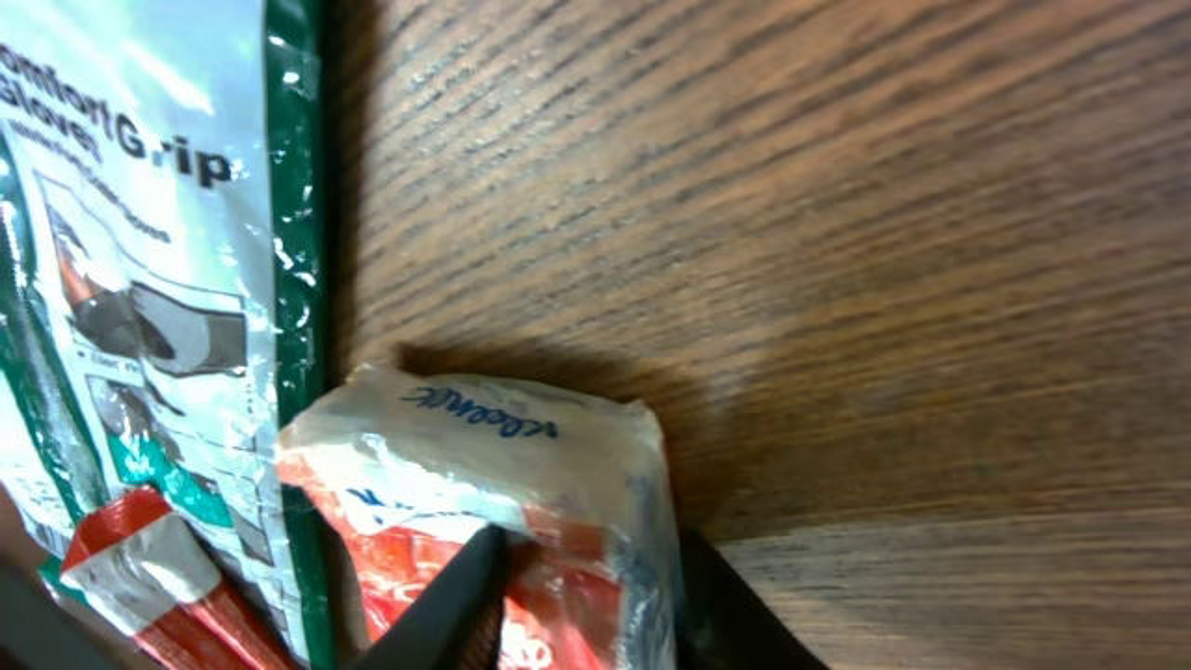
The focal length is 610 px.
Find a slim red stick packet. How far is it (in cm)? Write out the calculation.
Location: (142, 570)
Endpoints: (133, 635), (217, 571)
Span in pixels = √((217 − 133)² + (635 − 571)²) = 106 px
Real span ≈ 2.7 cm
Distance from the camera = focal length × real span / span in pixels = 610 × 2.7 / 106 = 15.5 cm
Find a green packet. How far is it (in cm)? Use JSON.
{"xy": [162, 291], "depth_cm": 10.2}
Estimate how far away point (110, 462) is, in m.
0.15
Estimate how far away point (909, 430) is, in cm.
7.5
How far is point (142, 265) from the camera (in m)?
0.10
